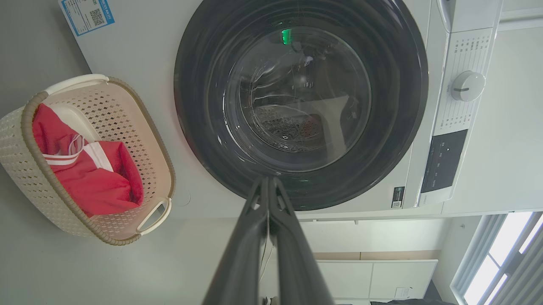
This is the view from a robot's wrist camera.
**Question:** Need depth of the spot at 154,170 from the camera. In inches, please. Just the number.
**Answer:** 18

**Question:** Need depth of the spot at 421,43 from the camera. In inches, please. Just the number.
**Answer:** 13

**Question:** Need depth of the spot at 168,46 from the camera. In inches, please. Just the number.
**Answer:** 15

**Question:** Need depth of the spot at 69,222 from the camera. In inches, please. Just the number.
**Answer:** 12

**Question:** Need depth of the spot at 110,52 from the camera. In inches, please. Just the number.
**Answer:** 15

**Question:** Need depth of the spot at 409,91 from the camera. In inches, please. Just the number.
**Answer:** 14

